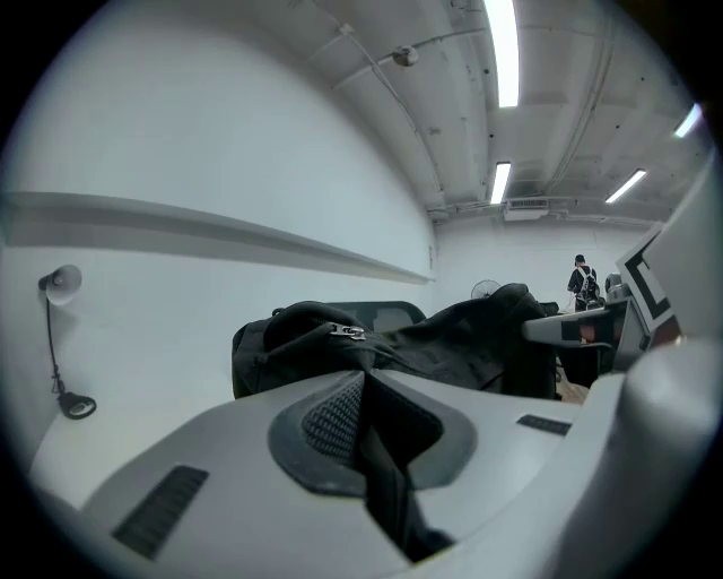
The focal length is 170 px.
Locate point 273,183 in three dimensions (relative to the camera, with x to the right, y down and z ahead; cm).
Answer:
(-43.4, -51.7, 70.9)

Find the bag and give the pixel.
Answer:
[394,339]

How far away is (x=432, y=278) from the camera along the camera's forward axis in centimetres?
361.2

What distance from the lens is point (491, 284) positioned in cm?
330.7

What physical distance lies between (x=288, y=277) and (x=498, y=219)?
182.27 inches

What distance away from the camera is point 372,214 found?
4.882ft

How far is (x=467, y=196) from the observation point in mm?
2998

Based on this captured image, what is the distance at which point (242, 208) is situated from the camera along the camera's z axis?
23.43 inches

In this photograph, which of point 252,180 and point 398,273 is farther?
point 398,273

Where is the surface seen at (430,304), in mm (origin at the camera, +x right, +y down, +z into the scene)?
(1655, 395, 3917)

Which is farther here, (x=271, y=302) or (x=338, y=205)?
(x=338, y=205)

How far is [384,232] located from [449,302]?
121.67 inches

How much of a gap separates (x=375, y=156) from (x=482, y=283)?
11.447 ft

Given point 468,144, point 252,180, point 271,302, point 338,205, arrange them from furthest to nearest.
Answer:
1. point 468,144
2. point 338,205
3. point 271,302
4. point 252,180

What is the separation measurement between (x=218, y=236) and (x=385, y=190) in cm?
168.8

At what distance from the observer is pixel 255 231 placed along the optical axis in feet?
2.403

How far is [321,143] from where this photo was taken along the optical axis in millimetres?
947

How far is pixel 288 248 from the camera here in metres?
0.951
